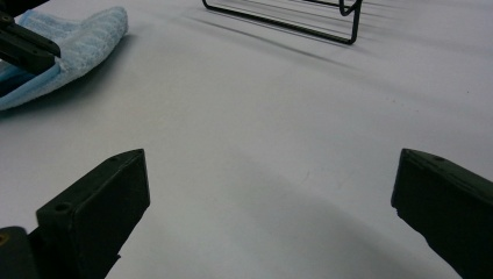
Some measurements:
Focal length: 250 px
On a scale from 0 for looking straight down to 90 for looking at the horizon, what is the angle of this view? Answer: 39°
